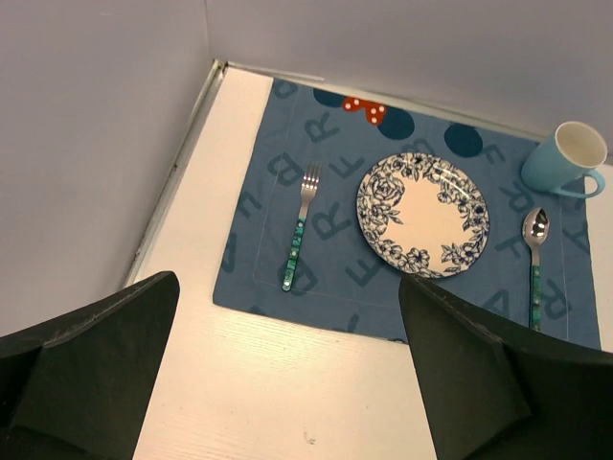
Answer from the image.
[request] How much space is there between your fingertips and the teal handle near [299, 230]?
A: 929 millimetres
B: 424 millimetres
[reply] B
